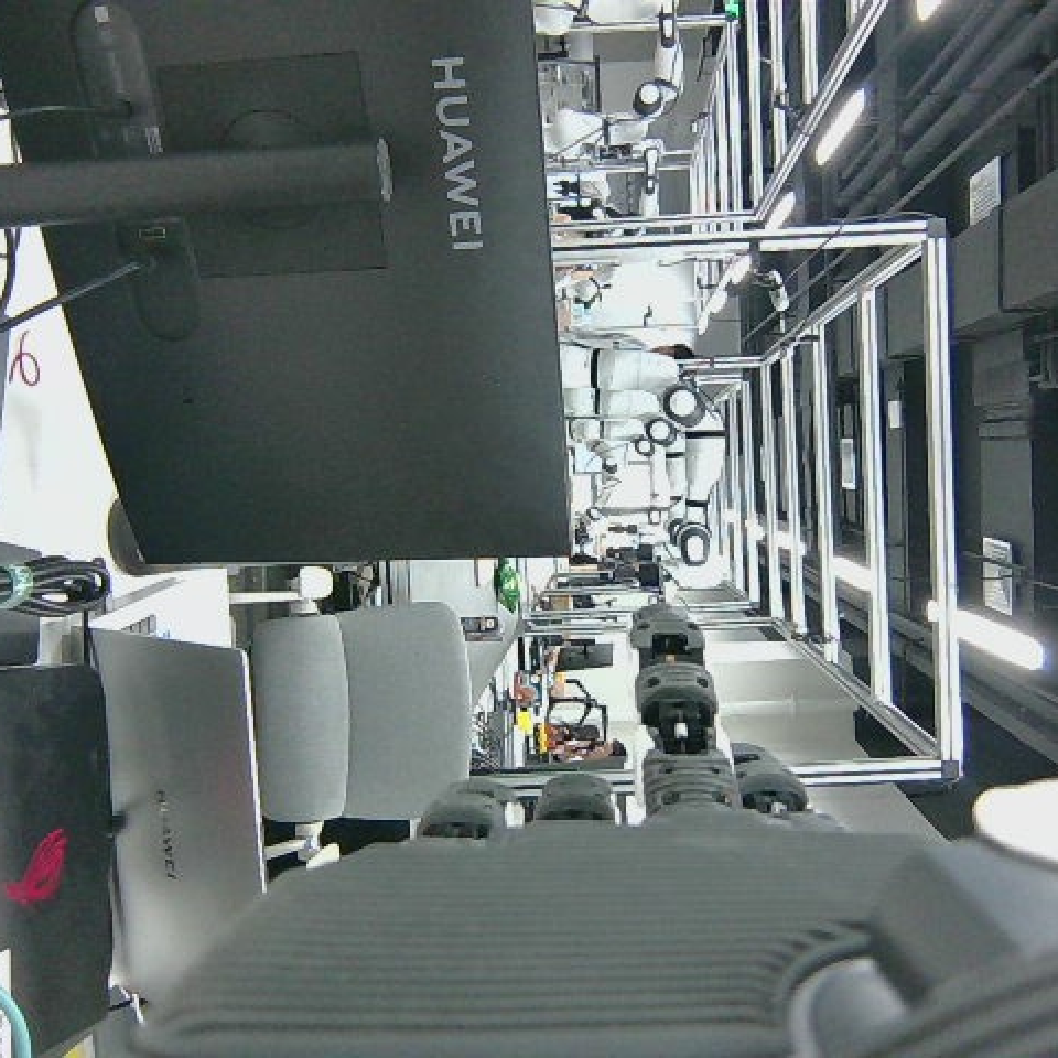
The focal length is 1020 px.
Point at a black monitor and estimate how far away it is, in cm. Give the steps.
Position in the image: (322, 384)
Edge pixels: (58, 286), (549, 266)
Span in pixels = √((549 − 58)² + (286 − 266)²) = 491 px
True span ≈ 31.8 cm
Depth = focal length × true span ÷ span in pixels = 1020 × 31.8 ÷ 491 = 66.1 cm
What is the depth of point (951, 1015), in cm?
6.1
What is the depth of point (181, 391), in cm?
68.6
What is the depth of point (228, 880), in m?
0.740
